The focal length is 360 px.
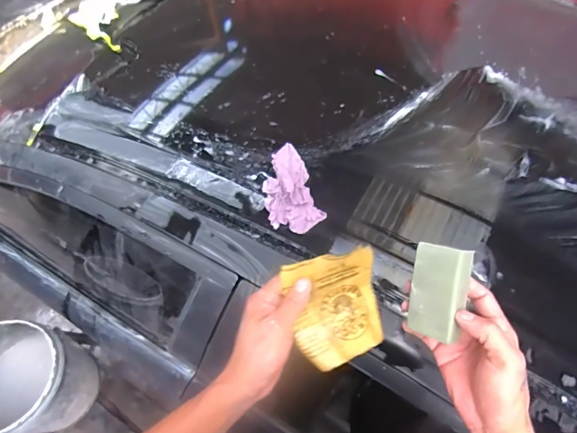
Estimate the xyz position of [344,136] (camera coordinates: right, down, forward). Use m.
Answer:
(0.109, -0.155, 0.711)

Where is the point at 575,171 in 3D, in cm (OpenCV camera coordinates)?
(53.7, -8.4, 68.2)

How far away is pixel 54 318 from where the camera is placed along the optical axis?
1810 mm

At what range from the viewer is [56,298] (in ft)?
3.366

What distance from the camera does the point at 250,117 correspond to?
2.429 ft

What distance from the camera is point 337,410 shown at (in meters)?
1.254

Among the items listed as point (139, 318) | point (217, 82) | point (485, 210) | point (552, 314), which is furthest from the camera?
point (217, 82)

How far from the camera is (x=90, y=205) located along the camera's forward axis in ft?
2.402

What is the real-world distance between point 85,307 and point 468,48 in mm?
1165

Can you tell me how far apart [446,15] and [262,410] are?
4.134ft

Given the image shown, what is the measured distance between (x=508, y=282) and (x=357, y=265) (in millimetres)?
312

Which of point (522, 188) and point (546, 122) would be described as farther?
point (546, 122)

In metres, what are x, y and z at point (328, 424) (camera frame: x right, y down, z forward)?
(0.135, 0.708, 1.241)

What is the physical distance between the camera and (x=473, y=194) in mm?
654

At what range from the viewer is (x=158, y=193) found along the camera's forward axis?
684 mm

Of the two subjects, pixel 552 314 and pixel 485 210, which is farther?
pixel 485 210

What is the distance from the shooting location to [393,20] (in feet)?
2.943

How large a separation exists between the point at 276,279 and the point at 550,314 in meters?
0.445

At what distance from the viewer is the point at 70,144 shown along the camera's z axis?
77.6 cm

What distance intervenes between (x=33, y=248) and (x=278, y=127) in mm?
799

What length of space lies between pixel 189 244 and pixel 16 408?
969 mm

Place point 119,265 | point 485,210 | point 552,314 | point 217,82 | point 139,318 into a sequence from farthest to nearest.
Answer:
point 217,82 → point 139,318 → point 119,265 → point 485,210 → point 552,314

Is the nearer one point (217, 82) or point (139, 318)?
point (139, 318)
